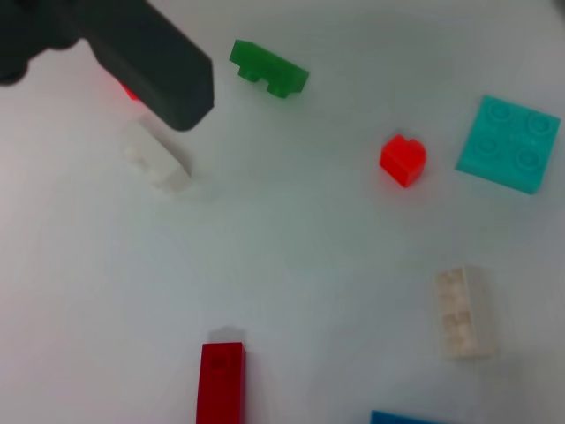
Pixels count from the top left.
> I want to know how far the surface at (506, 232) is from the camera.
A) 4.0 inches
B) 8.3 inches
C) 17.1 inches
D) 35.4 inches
B
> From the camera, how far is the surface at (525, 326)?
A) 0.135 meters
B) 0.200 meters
B
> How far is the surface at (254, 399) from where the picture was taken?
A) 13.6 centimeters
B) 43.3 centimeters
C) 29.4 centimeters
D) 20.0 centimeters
D
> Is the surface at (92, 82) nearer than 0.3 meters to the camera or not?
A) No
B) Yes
B
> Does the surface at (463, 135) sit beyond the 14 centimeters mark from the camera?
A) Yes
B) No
A
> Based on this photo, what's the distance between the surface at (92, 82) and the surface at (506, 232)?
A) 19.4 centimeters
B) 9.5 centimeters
A
